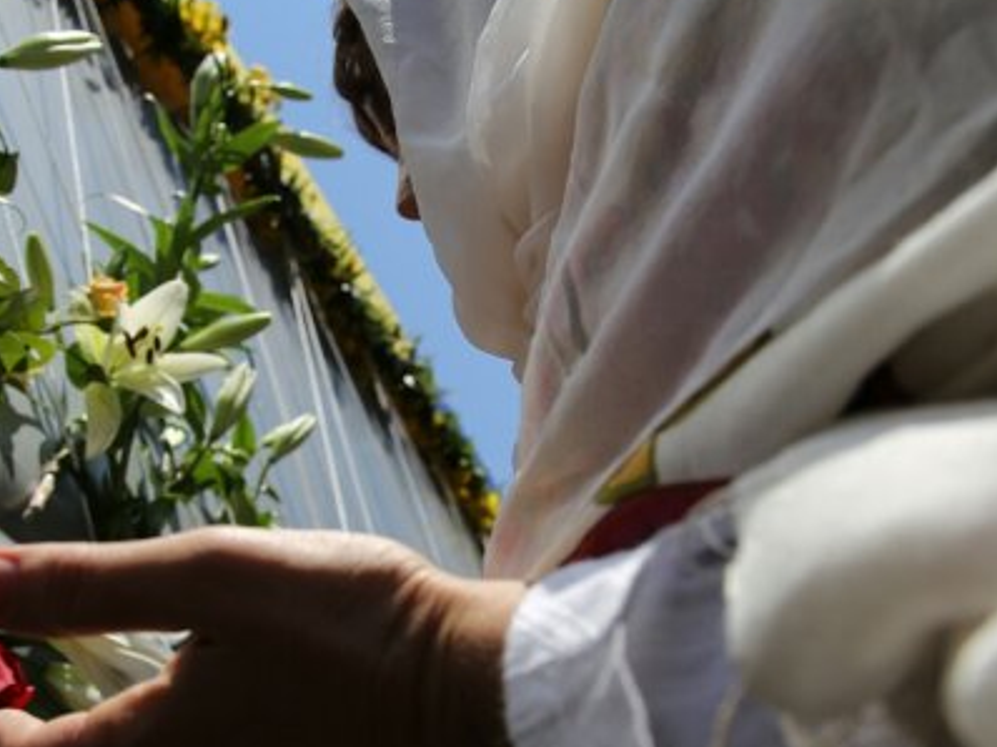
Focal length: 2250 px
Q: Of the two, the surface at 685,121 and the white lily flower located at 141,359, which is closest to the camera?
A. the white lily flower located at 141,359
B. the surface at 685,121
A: B. the surface at 685,121
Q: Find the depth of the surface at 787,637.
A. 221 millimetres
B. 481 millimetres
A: B. 481 millimetres
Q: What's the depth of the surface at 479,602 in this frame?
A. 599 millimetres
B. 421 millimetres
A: A. 599 millimetres
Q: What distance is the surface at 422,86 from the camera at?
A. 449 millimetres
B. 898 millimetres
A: B. 898 millimetres
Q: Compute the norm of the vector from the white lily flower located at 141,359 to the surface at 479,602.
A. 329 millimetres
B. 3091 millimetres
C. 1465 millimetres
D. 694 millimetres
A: D. 694 millimetres
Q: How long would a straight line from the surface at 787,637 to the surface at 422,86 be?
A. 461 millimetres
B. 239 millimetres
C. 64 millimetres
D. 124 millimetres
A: A. 461 millimetres
